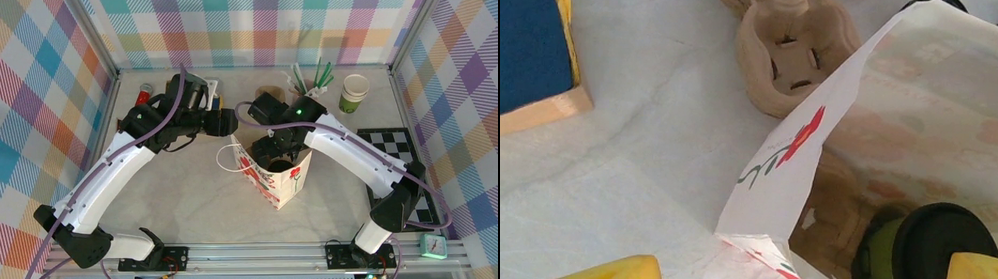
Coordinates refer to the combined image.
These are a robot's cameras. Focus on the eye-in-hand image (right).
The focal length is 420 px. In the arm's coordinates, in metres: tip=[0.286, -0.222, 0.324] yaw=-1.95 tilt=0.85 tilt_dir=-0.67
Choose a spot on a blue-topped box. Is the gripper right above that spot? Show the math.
Blue-topped box: pixel (506, 20)
Going straight down, the gripper lands at: (696, 273)
Error right in the image ≈ -0.173 m
Error up in the image ≈ 0.199 m
Image right, in the arm's axes = (cos(yaw), sin(yaw)) = (cos(-1.95), sin(-1.95)) = (-0.370, -0.929)
Image up, in the arm's axes = (-sin(yaw), cos(yaw)) = (0.929, -0.370)
Move = error right * image right + error up * image up = -0.173 * (-0.370, -0.929) + 0.199 * (0.929, -0.370) = (0.249, 0.087) m
Goal = tip + move = (0.286, -0.222) + (0.249, 0.087) = (0.535, -0.135) m
Distance to move = sqrt(0.249^2 + 0.087^2) = 0.264 m
Lined up (within 0.02 m)? 0.264 >= 0.02, so no
